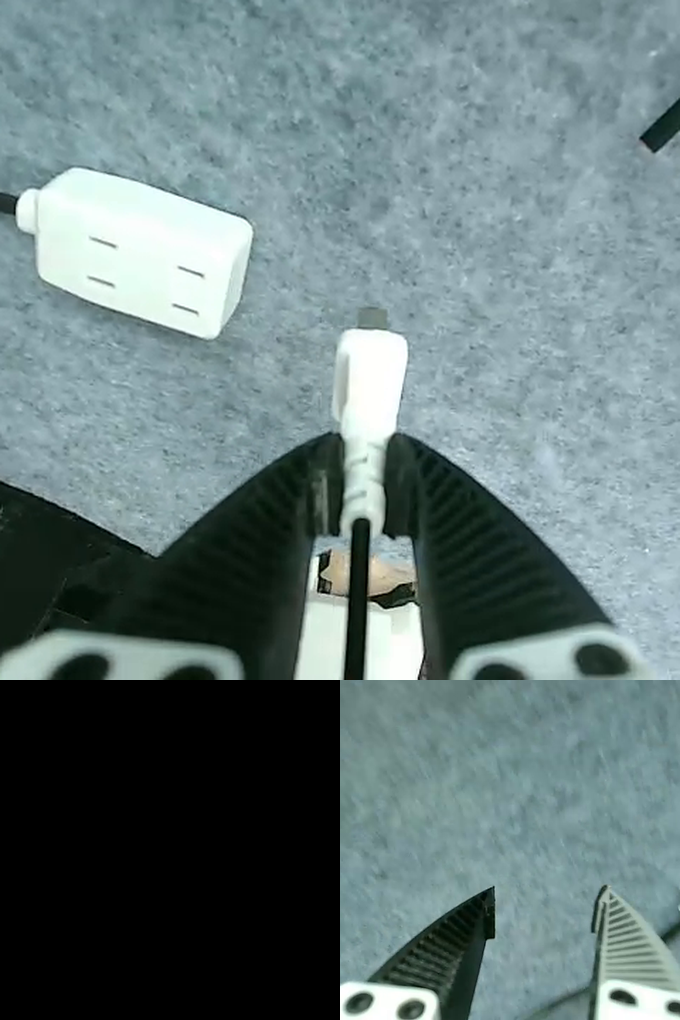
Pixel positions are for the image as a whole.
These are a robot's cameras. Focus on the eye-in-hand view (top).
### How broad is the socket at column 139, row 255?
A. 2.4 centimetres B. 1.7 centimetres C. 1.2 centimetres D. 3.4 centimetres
D

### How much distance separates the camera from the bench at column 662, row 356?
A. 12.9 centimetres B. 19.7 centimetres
B

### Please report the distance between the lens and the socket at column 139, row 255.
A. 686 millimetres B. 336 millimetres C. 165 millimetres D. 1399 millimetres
C

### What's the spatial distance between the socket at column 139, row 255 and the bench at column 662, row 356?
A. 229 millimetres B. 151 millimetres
B

